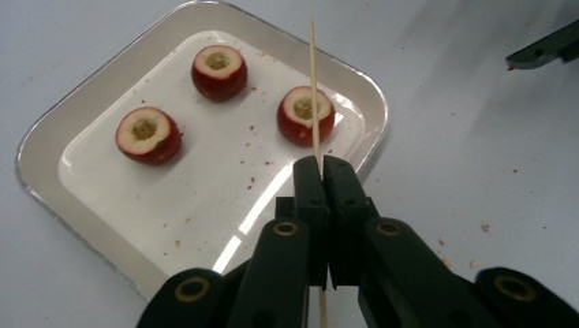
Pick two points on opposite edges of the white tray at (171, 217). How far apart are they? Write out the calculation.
Actual size ≈ 15.0 cm
Edges: (91, 247), (283, 32)
Size in the image = √((283 - 91)² + (247 - 32)²) = 288 px
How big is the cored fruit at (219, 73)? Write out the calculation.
Actual size ≈ 3.2 cm
Edges: (219, 45), (219, 101)
Size in the image = 101 - 45 = 56 px
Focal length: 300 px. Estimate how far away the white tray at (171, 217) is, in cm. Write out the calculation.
Depth = focal length × actual size / size in the image = 300 × 15.0 / 288 = 15.6 cm
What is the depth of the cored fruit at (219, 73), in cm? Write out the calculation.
Depth = focal length × actual size / size in the image = 300 × 3.2 / 56 = 17.1 cm
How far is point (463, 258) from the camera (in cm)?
14.3
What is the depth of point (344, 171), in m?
0.091
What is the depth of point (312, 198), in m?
0.079
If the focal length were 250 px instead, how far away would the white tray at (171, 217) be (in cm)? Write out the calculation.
Depth = focal length × actual size / size in the image = 250 × 15.0 / 288 = 13.0 cm
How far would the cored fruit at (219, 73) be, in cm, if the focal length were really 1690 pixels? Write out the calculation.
Depth = focal length × actual size / size in the image = 1690 × 3.2 / 56 = 96.6 cm
